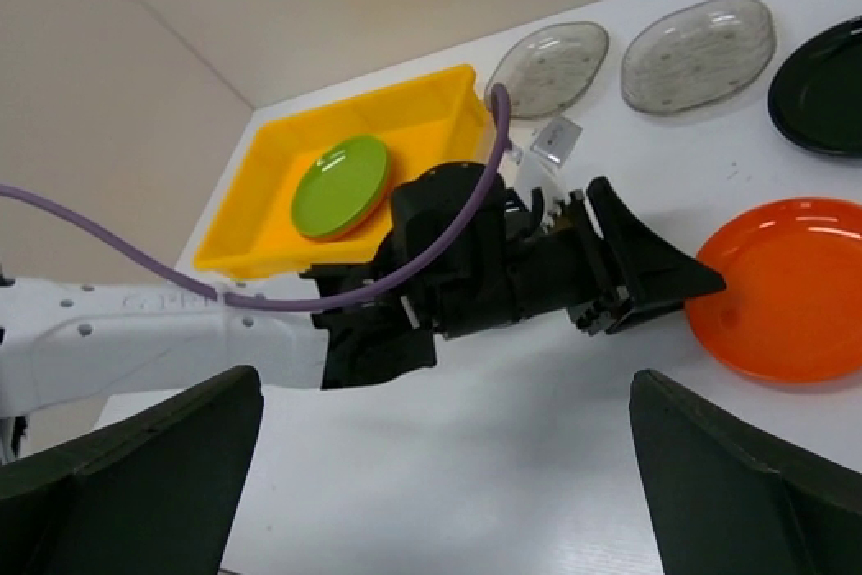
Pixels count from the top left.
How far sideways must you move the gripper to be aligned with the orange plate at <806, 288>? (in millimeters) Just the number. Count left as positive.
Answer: -247
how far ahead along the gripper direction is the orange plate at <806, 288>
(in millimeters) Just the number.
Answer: 222
